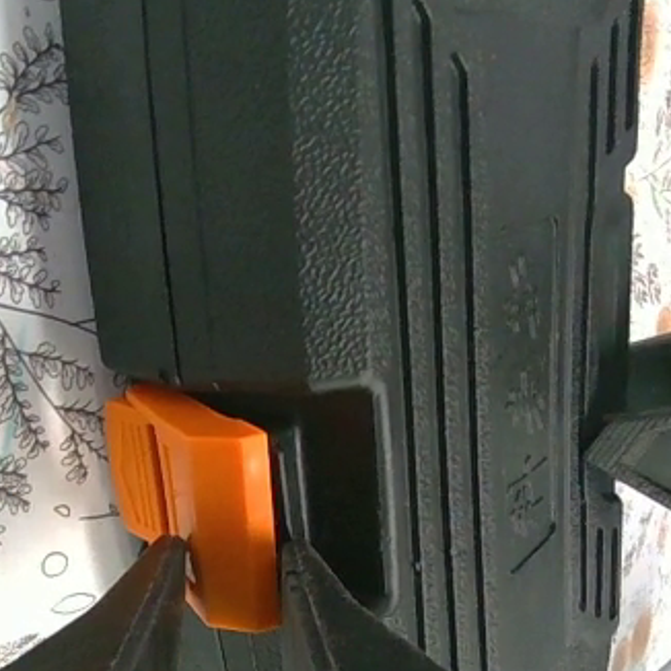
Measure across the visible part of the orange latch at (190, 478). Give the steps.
True size ≈ 4.1 cm
Endpoints: (184, 396), (202, 618)
Size in the image = √((202 - 184)² + (618 - 396)²) = 223 px
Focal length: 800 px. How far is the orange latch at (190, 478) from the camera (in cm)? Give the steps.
Distance from the camera = focal length · true size / size in the image = 800 · 4.1 / 223 = 14.7 cm
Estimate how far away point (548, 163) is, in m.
0.167
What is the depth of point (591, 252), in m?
0.189
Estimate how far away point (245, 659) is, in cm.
17.0
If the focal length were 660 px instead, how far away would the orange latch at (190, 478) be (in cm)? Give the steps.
Distance from the camera = focal length · true size / size in the image = 660 · 4.1 / 223 = 12.1 cm
